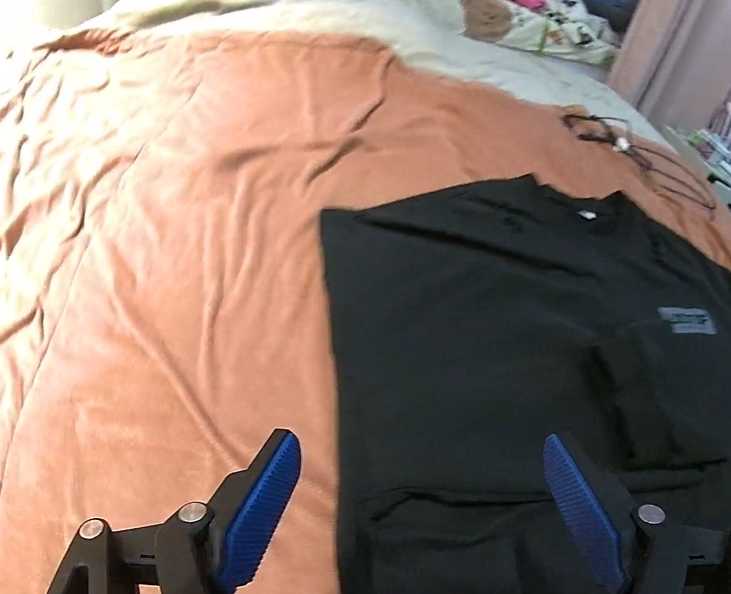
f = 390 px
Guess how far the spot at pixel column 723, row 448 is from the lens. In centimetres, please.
21.1 centimetres.
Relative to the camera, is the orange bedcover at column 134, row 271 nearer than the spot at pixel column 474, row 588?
Nope.
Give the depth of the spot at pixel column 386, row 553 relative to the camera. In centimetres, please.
16.6 centimetres.
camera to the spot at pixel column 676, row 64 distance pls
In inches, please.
35.2 inches.
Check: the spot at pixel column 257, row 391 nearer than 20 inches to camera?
Yep.
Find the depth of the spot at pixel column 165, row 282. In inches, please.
11.2 inches.
